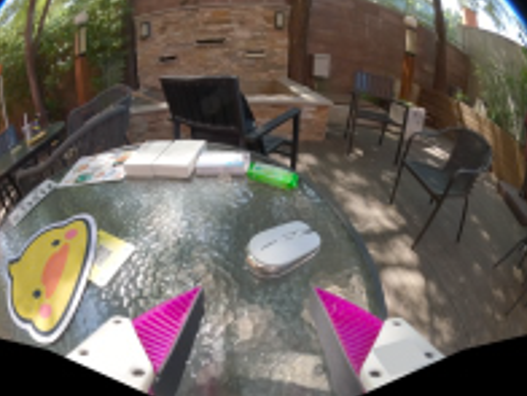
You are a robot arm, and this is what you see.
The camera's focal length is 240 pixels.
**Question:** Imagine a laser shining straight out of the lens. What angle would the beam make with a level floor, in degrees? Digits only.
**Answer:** 36

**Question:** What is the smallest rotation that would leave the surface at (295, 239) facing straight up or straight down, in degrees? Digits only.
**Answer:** 9

